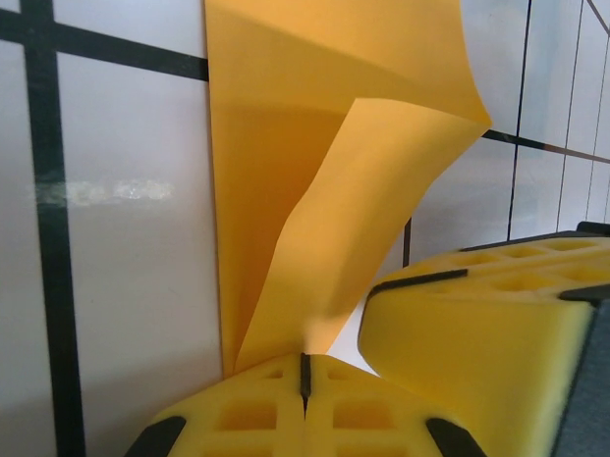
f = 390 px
depth check: the point at [86, 366] vs the paper at [312, 172], which is farther Answer: The paper at [312, 172].
Seen from the camera, which is farther off, the point at [368, 14] or the point at [180, 212]? Answer: The point at [368, 14].
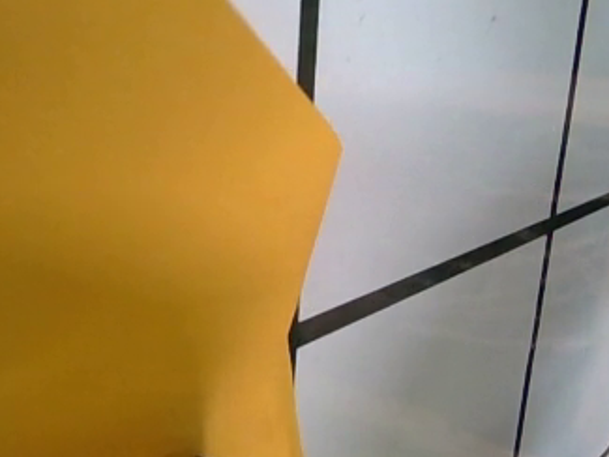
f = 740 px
depth check: the point at [553, 27] vs the point at [0, 105], which is farther Answer: The point at [553, 27].
